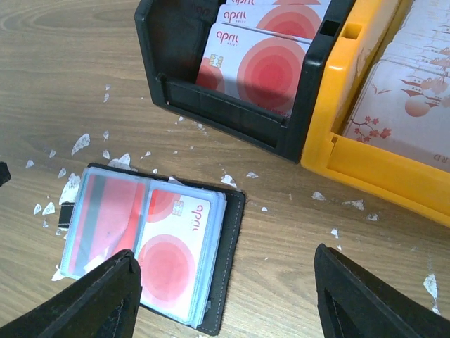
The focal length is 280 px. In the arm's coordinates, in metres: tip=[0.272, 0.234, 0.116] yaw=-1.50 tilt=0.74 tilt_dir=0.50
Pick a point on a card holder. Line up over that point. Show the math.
Card holder: pixel (209, 327)
Where the gripper would land: (280, 245)
Gap right in the picture ~ -0.052 m
Gap up in the picture ~ -0.058 m
Picture right, in the arm's axes = (cos(yaw), sin(yaw)) = (cos(-1.50), sin(-1.50)) = (0.071, -0.997)
Picture up, in the arm's axes = (-sin(yaw), cos(yaw)) = (0.997, 0.071)
Move = gap right * picture right + gap up * picture up = -0.052 * (0.071, -0.997) + (-0.058) * (0.997, 0.071) = (-0.062, 0.048) m
Target = tip + move = (0.272, 0.234) + (-0.062, 0.048) = (0.210, 0.282) m
Length of the move = sqrt((-0.062)**2 + 0.048**2) = 0.078 m
Lined up already (within 0.02 m)? 0.078 >= 0.02, so no
